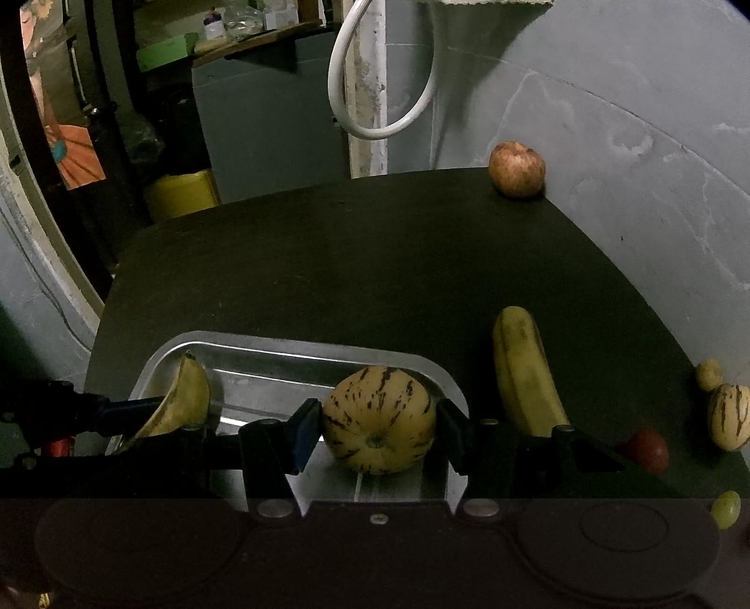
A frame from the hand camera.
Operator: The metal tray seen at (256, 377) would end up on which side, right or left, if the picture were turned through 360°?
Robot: left
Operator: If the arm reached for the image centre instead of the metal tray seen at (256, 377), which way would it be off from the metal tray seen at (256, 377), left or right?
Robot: right
